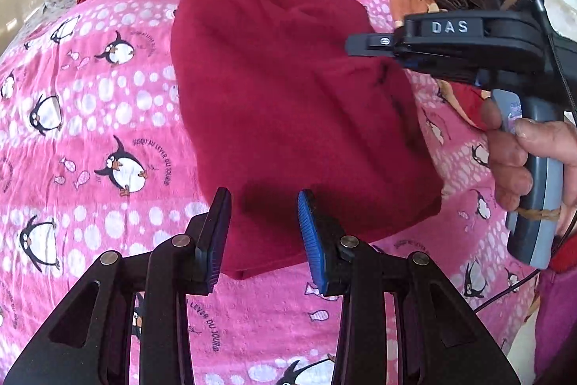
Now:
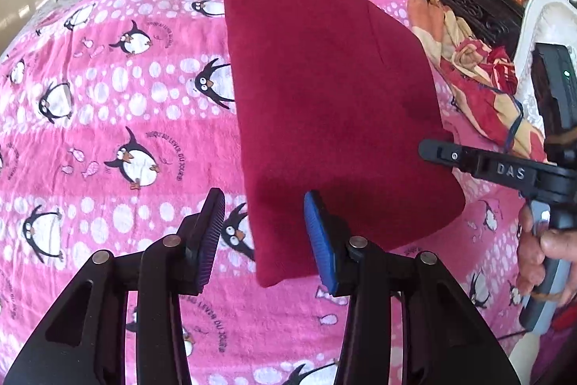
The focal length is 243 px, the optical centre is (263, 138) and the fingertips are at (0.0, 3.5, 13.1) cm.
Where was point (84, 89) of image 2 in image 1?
[72, 101]
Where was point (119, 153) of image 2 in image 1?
[108, 161]
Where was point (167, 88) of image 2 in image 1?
[151, 96]
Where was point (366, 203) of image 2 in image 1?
[349, 199]
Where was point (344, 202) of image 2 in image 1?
[331, 199]
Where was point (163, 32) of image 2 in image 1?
[146, 42]
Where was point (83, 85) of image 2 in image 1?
[71, 97]
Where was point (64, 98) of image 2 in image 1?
[54, 110]
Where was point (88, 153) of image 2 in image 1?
[78, 163]
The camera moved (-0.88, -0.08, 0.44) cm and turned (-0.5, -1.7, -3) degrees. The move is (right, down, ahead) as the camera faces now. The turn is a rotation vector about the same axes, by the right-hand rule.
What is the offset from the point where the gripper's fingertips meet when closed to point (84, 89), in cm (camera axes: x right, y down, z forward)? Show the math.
Same point in image 1: (72, 101)
Lens distortion: too large to triangulate
Depth by eye ≈ 20.2 cm
Right of the camera ≈ -18.8 cm
Down from the camera ≈ -5.1 cm
From the fingertips = (right, down, depth) − fingertips = (-18.8, -5.1, 20.2) − (0.0, 3.5, 13.1) = (-18.8, -8.6, 7.1) cm
Between the fingers? no
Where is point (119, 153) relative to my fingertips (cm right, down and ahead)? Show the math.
Same point in image 1: (108, 161)
Lens distortion: too large to triangulate
Depth by eye ≈ 19.4 cm
Right of the camera ≈ -13.1 cm
Down from the camera ≈ 1.3 cm
From the fingertips = (right, down, depth) − fingertips = (-13.1, 1.3, 19.4) − (0.0, 3.5, 13.1) = (-13.1, -2.2, 6.3) cm
Between the fingers? no
